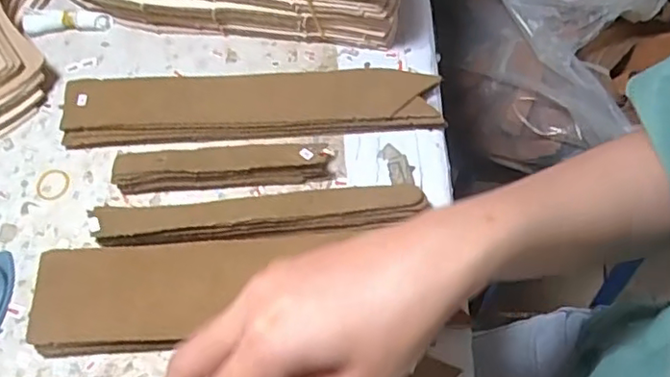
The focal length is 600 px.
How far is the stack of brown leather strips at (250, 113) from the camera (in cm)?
39.8
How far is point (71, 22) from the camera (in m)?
0.440
